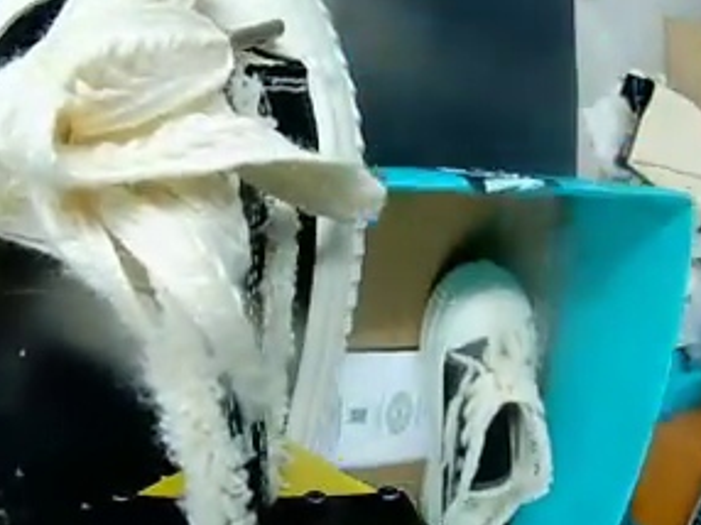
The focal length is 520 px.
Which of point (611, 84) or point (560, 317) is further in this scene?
point (611, 84)

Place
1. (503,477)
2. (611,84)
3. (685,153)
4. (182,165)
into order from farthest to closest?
(611,84)
(685,153)
(503,477)
(182,165)

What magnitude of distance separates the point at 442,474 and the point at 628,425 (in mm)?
158

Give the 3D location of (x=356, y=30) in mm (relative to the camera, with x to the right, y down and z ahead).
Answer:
(10, -179, 375)

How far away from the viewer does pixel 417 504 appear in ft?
1.539

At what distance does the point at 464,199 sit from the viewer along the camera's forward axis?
15.98 inches

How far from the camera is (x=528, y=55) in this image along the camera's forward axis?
16.08 inches

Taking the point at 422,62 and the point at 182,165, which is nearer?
the point at 182,165

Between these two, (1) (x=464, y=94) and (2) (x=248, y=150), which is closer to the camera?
(2) (x=248, y=150)

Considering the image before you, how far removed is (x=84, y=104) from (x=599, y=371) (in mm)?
402

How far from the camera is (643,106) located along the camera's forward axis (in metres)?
1.160

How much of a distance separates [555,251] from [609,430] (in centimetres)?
15.8

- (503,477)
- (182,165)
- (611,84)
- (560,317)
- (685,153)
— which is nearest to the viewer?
(182,165)

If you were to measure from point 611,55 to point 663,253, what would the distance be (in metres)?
1.214

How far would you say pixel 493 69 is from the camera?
404 mm

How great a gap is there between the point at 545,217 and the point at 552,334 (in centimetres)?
10.1

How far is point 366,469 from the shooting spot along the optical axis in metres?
0.449

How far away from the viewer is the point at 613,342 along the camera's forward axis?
36.0 cm

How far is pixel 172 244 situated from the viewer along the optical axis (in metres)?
0.083

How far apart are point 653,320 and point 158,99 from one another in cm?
35.5

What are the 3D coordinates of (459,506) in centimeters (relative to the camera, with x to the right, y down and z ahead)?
(8.9, 18.3, 35.7)

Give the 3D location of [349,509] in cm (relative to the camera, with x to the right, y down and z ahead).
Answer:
(0.1, 4.3, 8.3)

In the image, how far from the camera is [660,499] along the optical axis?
1.129 metres
